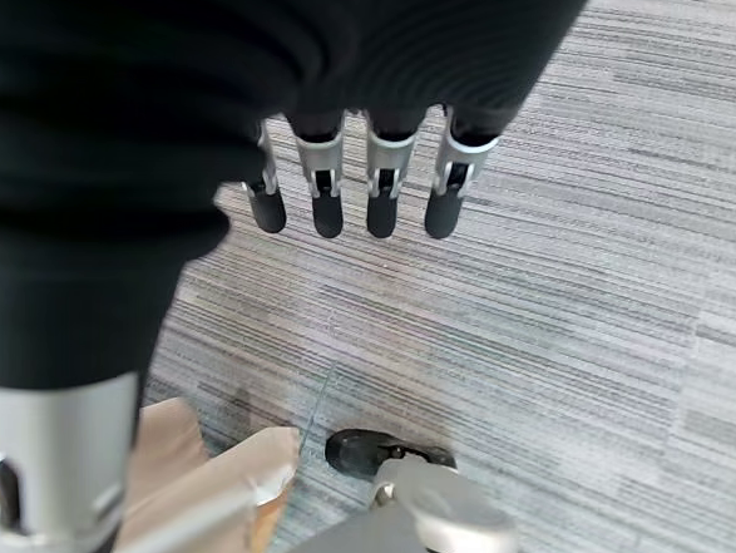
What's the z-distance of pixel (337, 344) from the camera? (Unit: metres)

0.593 m

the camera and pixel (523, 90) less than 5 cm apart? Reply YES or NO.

NO

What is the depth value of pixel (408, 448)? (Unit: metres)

0.537 m

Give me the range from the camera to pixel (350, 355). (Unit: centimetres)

58.8 cm

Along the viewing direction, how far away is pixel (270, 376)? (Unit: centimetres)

59.9 cm

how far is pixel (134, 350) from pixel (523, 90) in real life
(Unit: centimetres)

8.6 cm

